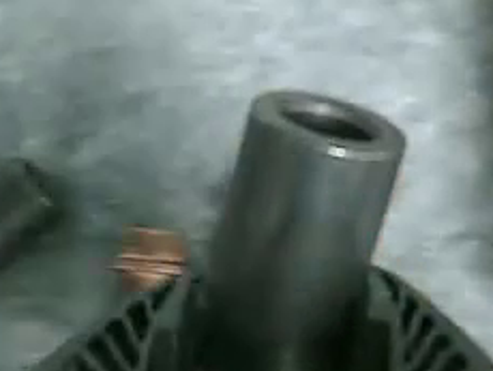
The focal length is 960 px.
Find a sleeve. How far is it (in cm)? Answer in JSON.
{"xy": [296, 228], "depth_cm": 10.9}
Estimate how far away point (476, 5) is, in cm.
23.2
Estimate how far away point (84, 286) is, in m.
0.23
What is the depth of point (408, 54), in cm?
23.1
